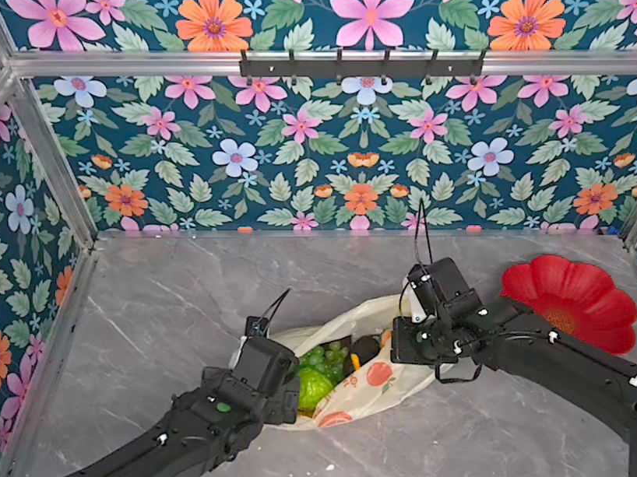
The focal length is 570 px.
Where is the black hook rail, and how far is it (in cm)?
(339, 68), 94.4 cm
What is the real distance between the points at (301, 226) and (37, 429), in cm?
64.3
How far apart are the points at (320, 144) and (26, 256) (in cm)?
58.7
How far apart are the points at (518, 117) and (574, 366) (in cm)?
63.8
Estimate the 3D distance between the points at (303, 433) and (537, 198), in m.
0.697
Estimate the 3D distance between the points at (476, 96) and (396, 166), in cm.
20.4
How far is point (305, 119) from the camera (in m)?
1.058
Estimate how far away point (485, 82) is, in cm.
99.7
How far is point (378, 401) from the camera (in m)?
0.878
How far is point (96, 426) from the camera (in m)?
0.957
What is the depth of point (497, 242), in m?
1.231
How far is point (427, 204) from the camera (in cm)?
121.4
